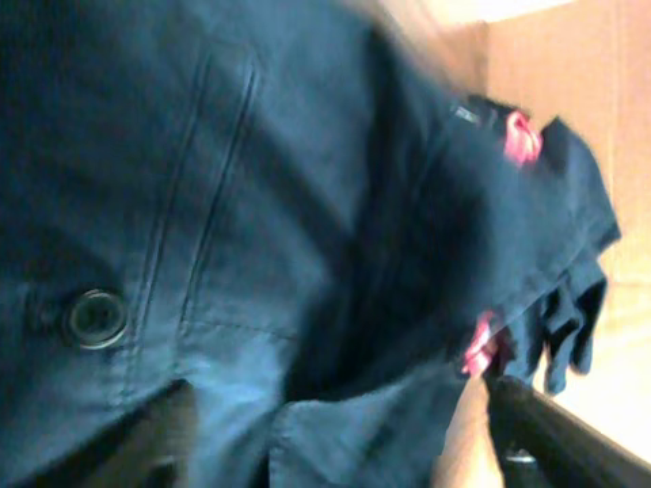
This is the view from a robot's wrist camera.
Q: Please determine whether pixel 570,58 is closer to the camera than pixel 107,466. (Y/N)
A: N
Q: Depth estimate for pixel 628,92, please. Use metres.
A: 0.582
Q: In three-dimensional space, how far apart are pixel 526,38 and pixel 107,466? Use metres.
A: 0.764
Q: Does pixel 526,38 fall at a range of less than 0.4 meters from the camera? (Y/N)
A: N
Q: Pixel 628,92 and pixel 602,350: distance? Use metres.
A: 0.358
